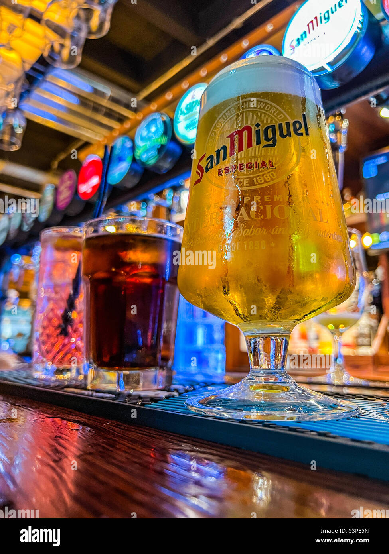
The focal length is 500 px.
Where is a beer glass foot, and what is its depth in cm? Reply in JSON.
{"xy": [272, 403], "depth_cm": 21.7}
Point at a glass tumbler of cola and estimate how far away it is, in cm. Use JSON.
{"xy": [130, 301], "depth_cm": 31.1}
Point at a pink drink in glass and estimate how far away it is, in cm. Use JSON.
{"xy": [56, 303], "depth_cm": 41.7}
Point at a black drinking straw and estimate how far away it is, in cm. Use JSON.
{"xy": [78, 272], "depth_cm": 42.0}
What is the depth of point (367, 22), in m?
0.395
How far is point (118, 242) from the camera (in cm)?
31.8
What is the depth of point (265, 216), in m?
0.233
